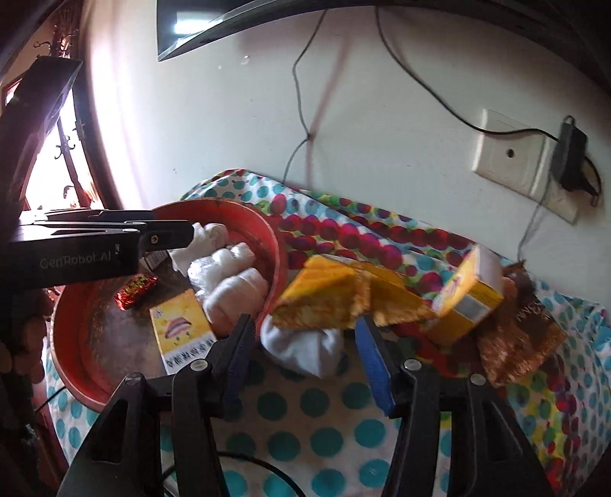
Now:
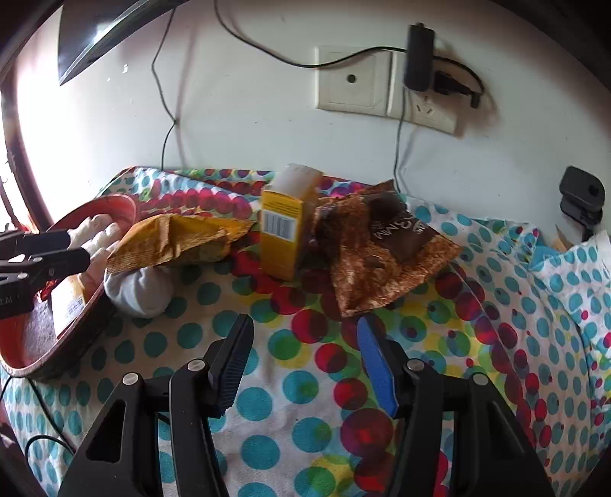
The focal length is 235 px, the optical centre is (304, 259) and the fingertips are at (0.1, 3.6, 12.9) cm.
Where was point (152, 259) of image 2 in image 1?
[341, 321]
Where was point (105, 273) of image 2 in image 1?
[265, 322]
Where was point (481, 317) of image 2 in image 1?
[562, 390]
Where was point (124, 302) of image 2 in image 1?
[293, 361]
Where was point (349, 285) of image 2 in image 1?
[501, 362]
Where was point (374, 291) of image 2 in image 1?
[512, 367]
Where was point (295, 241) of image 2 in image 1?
[476, 323]
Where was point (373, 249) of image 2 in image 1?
[518, 332]
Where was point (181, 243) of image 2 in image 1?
[383, 312]
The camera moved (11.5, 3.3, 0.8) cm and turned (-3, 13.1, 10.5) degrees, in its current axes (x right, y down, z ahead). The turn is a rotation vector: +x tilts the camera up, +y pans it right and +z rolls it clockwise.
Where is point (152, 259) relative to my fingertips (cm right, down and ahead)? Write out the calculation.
Match in image 1: (341, 321)
Lens distortion: too large to triangulate
Depth ≈ 15.6 cm
Right of the camera ≈ -11.9 cm
Down from the camera ≈ 0.0 cm
From the fingertips = (right, down, depth) − fingertips = (-11.9, 0.0, 15.6) − (0.1, 3.6, 12.9) = (-12.0, -3.6, 2.7) cm
Between the fingers? no
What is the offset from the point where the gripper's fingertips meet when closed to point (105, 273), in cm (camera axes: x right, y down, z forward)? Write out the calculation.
Match in image 1: (265, 322)
Lens distortion: too large to triangulate
Depth ≈ 14.7 cm
Right of the camera ≈ -17.0 cm
Down from the camera ≈ 1.2 cm
From the fingertips = (right, down, depth) − fingertips = (-17.0, 1.2, 14.7) − (0.1, 3.6, 12.9) = (-17.1, -2.4, 1.8) cm
Between the fingers? no
